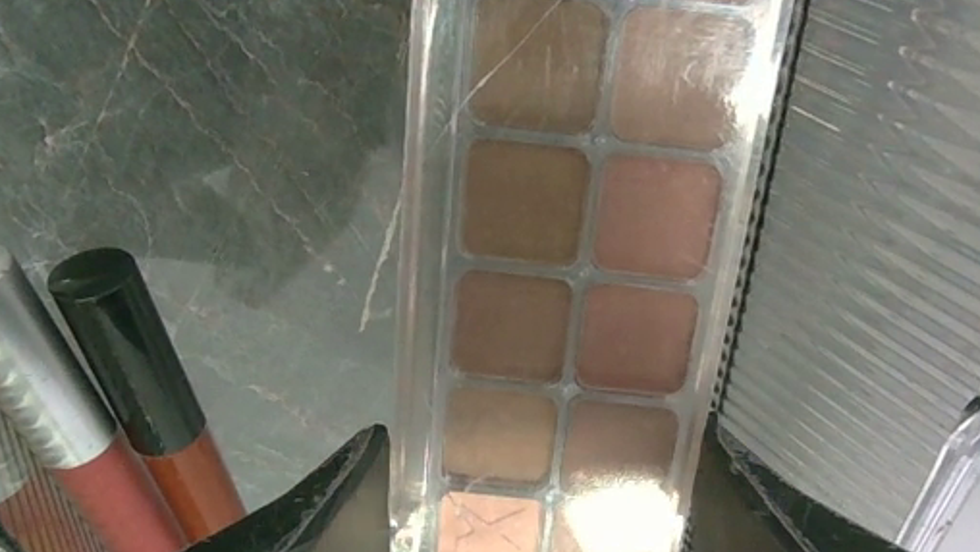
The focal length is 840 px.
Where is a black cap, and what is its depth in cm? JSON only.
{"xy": [95, 282], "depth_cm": 13.2}
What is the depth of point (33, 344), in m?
0.128
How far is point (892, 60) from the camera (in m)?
0.112
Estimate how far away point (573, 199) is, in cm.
11.8
